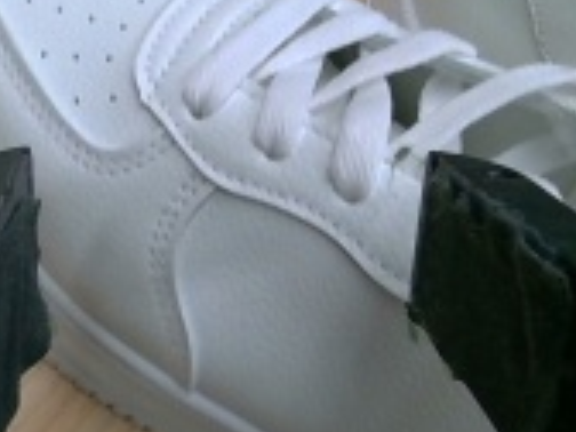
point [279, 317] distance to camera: 15 centimeters.
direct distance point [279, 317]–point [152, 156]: 4 centimeters.
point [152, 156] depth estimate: 14 centimeters.
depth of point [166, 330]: 15 centimeters.
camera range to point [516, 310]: 9 centimeters.
